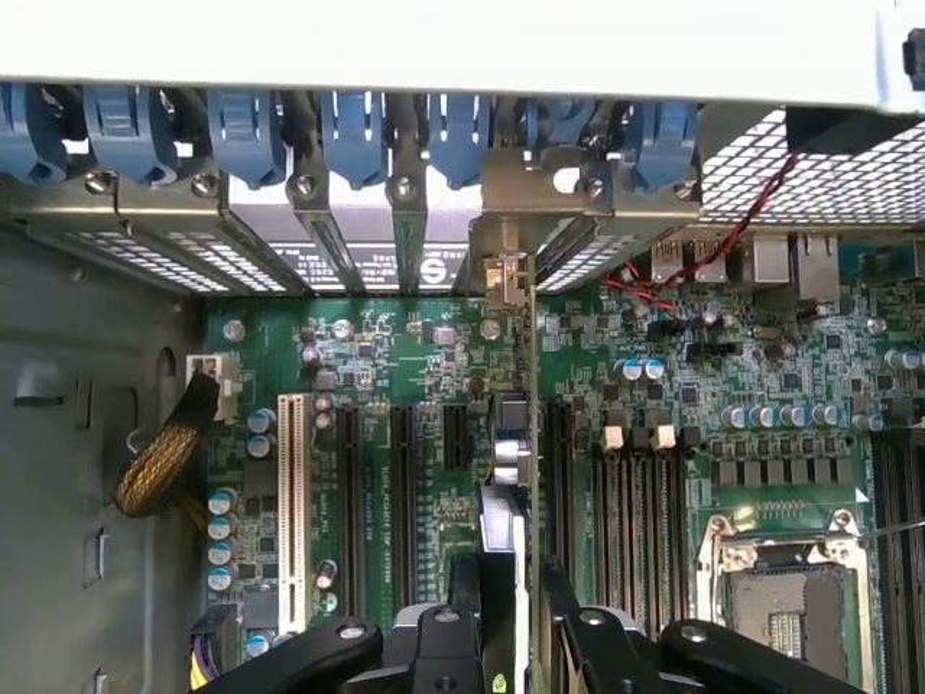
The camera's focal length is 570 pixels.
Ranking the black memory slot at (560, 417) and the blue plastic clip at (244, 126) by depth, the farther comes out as the black memory slot.
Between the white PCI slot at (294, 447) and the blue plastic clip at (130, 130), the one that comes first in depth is the blue plastic clip.
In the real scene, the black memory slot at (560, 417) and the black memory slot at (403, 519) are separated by 7.3 centimetres, point to point.
